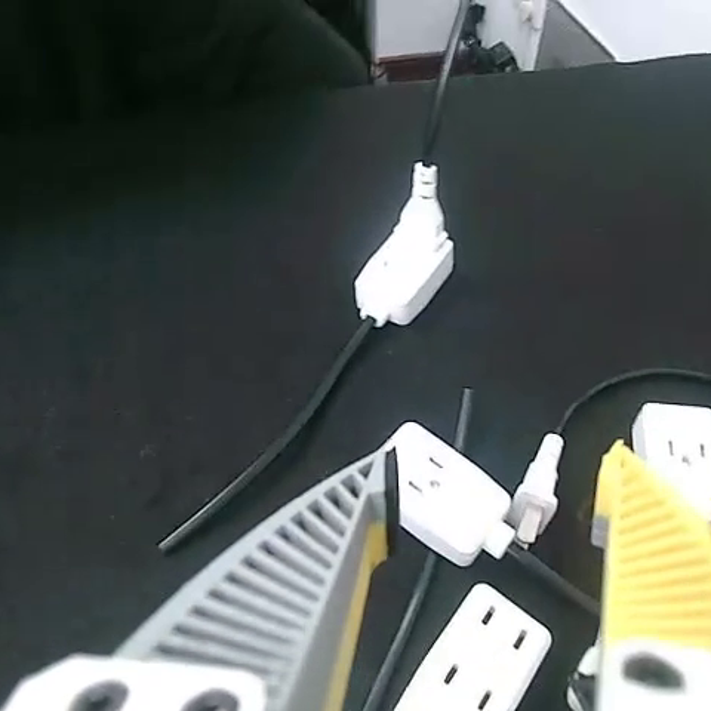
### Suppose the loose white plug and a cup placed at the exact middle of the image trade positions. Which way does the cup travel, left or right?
right

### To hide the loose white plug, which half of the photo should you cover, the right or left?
right

